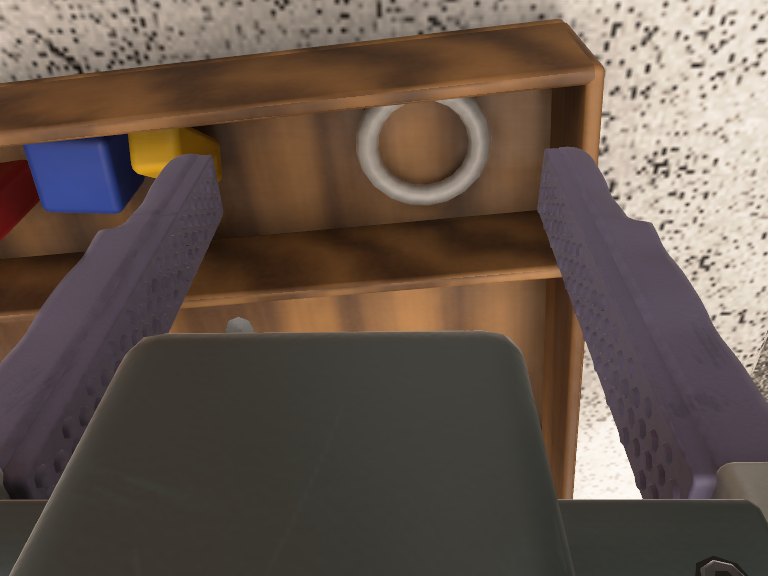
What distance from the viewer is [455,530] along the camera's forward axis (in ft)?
0.119

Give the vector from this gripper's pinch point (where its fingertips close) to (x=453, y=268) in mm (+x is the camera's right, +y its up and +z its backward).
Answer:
(25, -20, -57)

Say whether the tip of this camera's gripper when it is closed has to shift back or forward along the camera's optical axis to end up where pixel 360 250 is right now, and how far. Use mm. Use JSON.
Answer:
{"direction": "forward", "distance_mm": 74}

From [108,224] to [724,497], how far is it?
240 millimetres

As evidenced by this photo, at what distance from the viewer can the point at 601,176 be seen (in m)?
0.147

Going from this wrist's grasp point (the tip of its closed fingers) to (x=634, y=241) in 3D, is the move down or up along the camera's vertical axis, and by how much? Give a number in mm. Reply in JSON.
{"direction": "down", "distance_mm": 18}

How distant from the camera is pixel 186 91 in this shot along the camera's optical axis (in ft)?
0.644

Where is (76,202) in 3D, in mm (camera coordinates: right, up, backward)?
(-104, 29, -222)

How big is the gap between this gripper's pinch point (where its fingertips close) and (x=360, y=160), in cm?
7.0

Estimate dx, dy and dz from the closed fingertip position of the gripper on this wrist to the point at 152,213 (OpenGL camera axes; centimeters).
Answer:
(-4.6, -1.1, 3.0)

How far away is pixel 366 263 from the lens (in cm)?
23.3

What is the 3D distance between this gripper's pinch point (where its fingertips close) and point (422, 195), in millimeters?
76

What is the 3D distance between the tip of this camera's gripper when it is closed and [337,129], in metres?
0.075

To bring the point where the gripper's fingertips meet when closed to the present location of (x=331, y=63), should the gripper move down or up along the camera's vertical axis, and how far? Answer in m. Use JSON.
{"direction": "up", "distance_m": 0.042}

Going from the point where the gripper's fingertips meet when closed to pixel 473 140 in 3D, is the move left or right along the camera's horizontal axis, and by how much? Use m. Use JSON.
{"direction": "right", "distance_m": 0.032}

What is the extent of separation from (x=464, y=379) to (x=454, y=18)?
197mm

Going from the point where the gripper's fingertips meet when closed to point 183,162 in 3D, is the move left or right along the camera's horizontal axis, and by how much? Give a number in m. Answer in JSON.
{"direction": "left", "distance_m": 0.046}

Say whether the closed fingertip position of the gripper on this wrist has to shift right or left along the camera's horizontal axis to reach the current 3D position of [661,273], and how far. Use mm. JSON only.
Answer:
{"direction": "right", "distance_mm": 49}

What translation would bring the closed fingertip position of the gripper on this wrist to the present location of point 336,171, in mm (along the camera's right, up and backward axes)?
(-16, 16, -77)

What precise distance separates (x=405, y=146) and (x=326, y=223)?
4.4 centimetres
